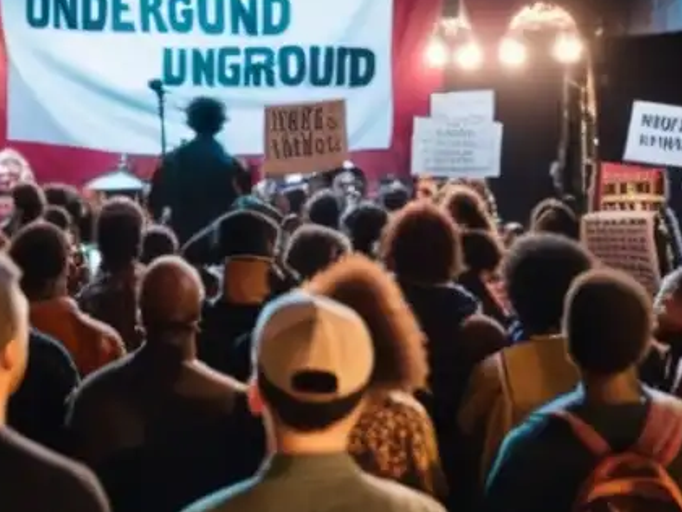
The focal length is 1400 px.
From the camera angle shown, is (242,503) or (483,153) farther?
(483,153)

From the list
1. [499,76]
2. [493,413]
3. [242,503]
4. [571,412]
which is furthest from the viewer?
[499,76]

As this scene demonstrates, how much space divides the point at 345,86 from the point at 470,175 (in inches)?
51.9

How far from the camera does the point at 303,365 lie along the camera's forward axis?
2.54 m

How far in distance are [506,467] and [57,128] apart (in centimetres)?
887

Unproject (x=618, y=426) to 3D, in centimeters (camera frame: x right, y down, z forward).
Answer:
(63, 39, 326)

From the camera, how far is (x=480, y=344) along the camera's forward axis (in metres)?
4.74

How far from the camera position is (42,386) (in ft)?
14.2

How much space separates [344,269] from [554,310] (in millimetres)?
764

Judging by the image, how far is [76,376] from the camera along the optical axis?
4511 mm

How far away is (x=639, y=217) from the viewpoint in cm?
747

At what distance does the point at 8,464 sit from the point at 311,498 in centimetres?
54

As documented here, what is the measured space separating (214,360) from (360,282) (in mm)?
1278

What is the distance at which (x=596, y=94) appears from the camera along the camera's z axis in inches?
503

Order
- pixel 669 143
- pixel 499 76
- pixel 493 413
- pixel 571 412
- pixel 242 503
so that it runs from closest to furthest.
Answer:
pixel 242 503 → pixel 571 412 → pixel 493 413 → pixel 669 143 → pixel 499 76

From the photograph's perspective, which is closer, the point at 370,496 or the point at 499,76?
the point at 370,496

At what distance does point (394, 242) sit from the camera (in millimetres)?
4936

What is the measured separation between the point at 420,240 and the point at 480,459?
1.01 metres

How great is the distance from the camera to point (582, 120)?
12.9 m

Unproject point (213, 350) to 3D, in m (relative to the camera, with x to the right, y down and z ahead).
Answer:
(-0.45, 0.33, 4.90)

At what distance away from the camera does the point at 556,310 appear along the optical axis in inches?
166

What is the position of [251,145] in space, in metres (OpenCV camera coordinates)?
(-0.75, -0.94, 11.82)

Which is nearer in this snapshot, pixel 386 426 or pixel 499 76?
pixel 386 426
